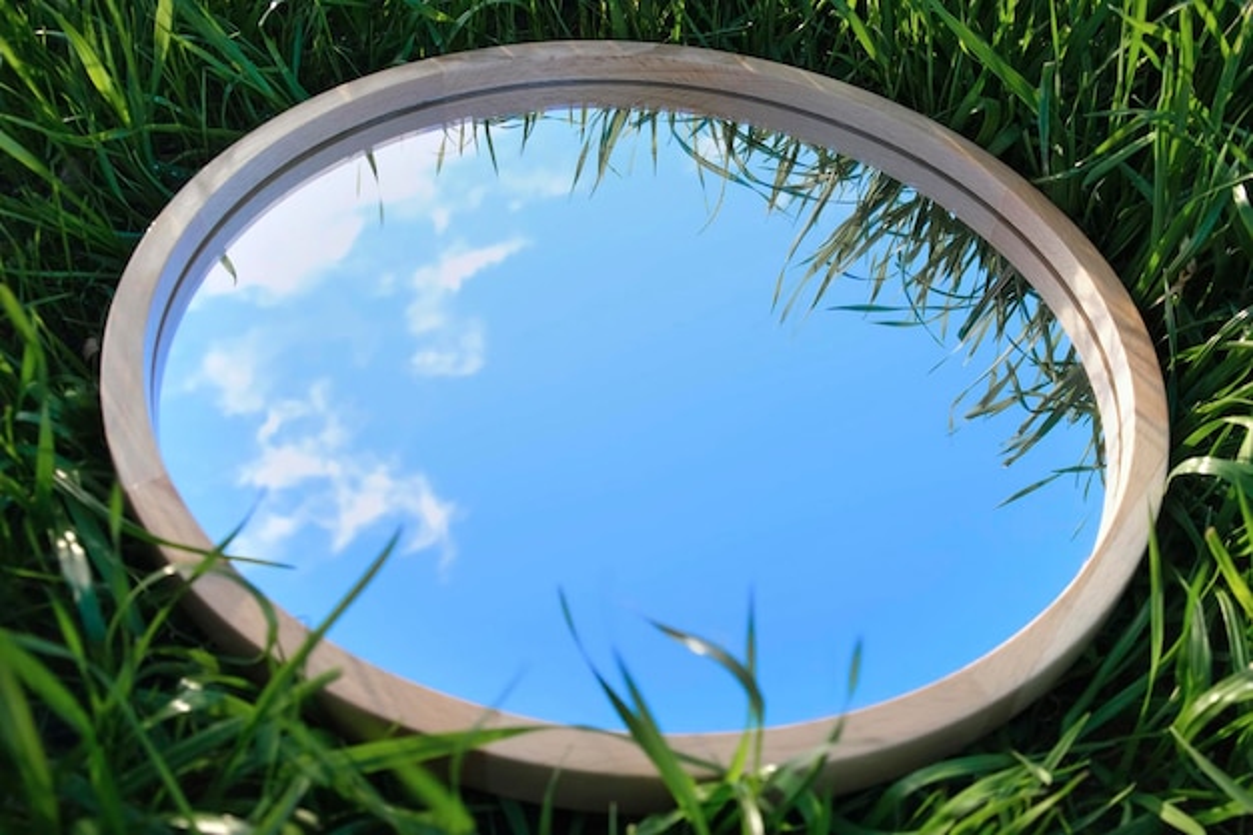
How much length does the mirror glass have (mm)? A rough figure will do. Reply in plain English.
Around 430 millimetres long.

